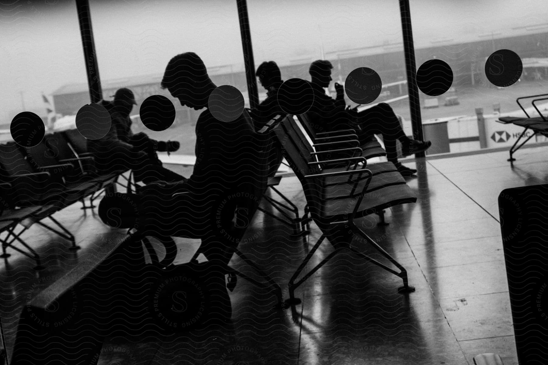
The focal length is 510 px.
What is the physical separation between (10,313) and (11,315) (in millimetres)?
43

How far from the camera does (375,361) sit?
1.69 metres

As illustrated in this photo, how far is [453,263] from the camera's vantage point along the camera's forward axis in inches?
93.7

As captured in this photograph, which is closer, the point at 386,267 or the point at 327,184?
the point at 386,267

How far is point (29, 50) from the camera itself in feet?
7.92

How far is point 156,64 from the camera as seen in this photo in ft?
11.3

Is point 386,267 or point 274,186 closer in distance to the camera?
point 386,267

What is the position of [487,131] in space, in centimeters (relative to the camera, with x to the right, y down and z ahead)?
(170, -40, 404)

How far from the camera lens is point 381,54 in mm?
2354

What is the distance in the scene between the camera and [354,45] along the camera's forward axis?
2523 mm

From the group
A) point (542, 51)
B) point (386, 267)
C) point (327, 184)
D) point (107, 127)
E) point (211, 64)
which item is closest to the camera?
point (107, 127)

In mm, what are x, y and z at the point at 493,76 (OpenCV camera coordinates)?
(493, -237, 1144)

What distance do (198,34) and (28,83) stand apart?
1300 mm

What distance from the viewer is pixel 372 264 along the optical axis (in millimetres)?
2602

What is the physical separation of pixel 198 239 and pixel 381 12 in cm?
203

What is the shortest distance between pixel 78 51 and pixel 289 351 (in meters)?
2.50

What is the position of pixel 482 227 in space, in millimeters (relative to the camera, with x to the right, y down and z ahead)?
(1134, 246, 2775)

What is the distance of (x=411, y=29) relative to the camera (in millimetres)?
1473

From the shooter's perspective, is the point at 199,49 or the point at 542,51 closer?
the point at 542,51

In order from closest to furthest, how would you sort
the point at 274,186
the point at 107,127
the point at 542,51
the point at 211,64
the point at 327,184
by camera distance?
the point at 107,127
the point at 542,51
the point at 327,184
the point at 211,64
the point at 274,186

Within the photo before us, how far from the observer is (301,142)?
9.71ft

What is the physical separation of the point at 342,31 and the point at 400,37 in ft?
3.68

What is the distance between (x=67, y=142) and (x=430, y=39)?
3482mm
